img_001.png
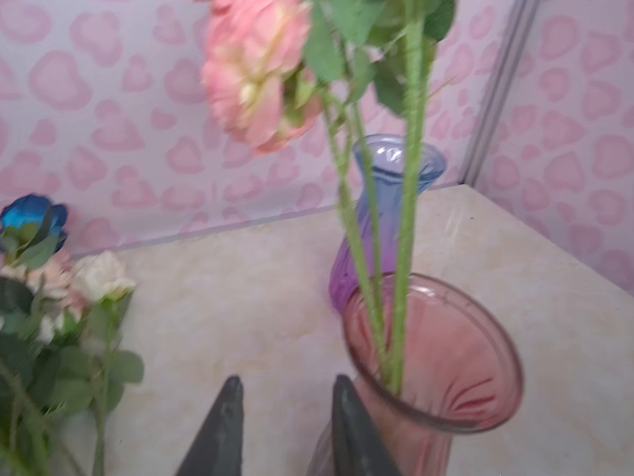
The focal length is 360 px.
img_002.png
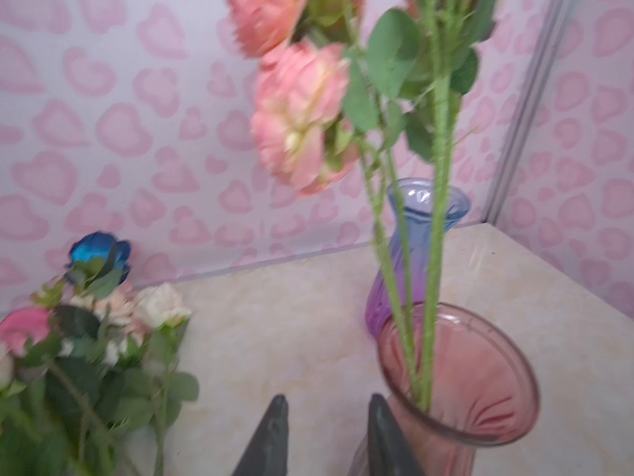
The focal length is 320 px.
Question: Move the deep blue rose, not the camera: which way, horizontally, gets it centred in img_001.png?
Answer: right

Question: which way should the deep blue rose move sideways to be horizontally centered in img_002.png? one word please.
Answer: right

